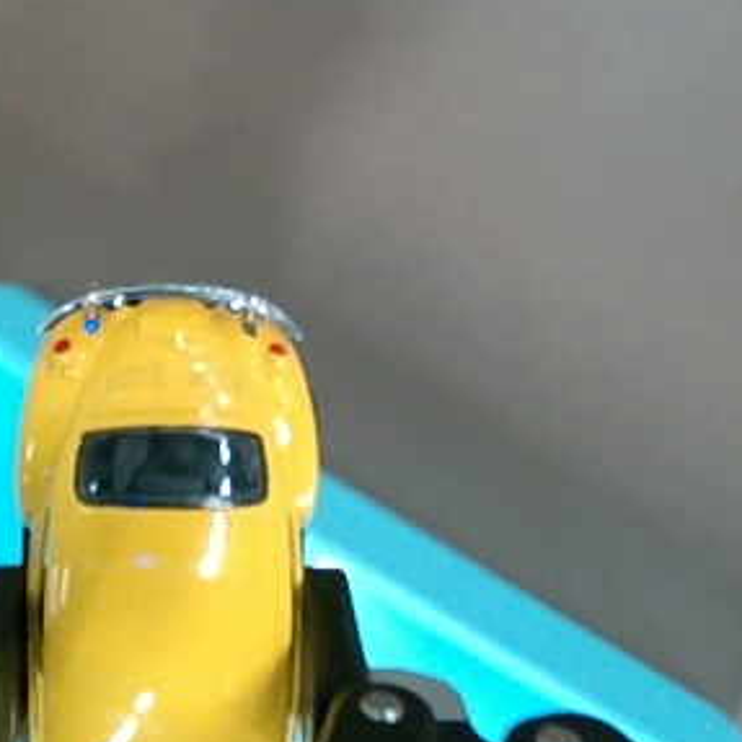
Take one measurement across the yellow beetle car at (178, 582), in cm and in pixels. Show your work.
Physical span ≈ 4.0 cm
Edges: (29, 580), (301, 585)
Span in pixels = √((301 - 29)² + (585 - 580)²) = 272 px
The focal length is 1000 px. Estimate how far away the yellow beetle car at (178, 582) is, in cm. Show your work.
Distance from the camera = focal length · physical span / span in pixels = 1000 · 4.0 / 272 = 14.7 cm
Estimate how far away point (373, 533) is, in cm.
29.6
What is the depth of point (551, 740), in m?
0.107
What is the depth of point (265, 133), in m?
0.338
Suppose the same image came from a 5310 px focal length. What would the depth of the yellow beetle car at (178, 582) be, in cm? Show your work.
Distance from the camera = focal length · physical span / span in pixels = 5310 · 4.0 / 272 = 78.1 cm
